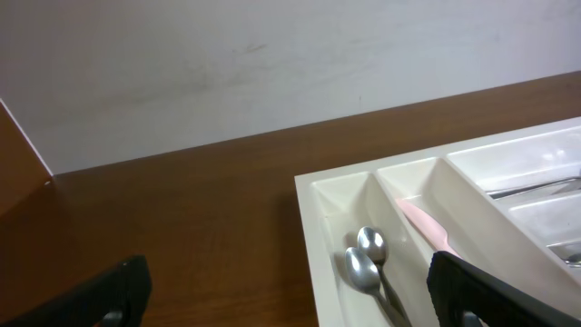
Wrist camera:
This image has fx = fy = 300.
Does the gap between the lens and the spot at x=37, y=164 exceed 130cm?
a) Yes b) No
b)
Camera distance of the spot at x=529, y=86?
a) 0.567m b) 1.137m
a)
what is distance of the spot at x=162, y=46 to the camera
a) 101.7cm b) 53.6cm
b)
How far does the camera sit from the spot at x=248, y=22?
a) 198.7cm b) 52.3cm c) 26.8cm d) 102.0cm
b)
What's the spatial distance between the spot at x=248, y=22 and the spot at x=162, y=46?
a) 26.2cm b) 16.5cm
b)
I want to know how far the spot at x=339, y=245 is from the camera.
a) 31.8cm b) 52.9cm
a)
